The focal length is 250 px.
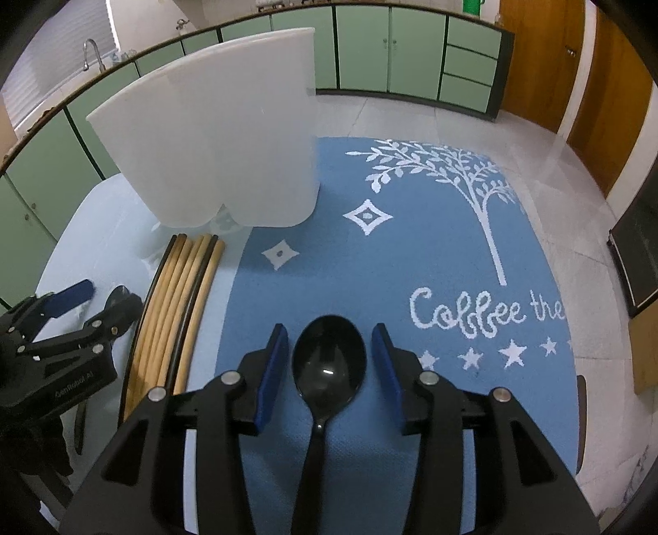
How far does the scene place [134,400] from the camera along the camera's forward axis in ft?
0.336

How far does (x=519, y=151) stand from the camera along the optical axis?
1.148m

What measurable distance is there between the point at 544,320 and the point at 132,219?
0.354 metres

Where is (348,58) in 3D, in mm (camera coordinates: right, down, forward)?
(134, -1468, 1302)

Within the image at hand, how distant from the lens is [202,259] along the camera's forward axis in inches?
6.04

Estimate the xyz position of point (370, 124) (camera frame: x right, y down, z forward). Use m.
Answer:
(0.233, -0.833, 1.268)

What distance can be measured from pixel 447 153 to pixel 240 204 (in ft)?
0.638

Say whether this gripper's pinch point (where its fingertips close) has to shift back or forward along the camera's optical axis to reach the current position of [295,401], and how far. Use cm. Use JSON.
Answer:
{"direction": "back", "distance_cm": 2.0}

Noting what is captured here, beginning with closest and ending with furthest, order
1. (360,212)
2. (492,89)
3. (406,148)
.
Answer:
(360,212) → (406,148) → (492,89)

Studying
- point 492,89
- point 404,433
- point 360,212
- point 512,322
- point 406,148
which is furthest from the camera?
point 492,89

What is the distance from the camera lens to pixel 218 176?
5.26 inches

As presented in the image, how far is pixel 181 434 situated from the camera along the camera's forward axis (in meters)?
0.059

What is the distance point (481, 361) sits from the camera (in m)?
0.111

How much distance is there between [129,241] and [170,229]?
0.051 metres

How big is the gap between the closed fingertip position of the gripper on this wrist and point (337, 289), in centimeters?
2.7

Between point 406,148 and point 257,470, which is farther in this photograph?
point 406,148

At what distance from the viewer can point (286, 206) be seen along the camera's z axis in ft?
0.500

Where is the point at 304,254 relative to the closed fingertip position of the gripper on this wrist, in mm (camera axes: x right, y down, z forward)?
(-17, -45, 25)

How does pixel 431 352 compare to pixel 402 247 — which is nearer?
pixel 431 352

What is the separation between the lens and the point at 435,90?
4.362 feet

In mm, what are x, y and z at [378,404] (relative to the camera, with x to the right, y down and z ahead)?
(23, 64, 106)

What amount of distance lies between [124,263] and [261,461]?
0.185 m

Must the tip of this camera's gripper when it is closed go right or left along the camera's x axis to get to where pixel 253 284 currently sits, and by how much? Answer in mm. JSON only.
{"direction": "left", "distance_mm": 46}

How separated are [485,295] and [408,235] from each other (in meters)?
0.063

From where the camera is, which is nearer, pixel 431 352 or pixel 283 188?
pixel 431 352

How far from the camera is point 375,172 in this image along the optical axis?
0.193 m

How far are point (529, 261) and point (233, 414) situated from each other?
0.644ft
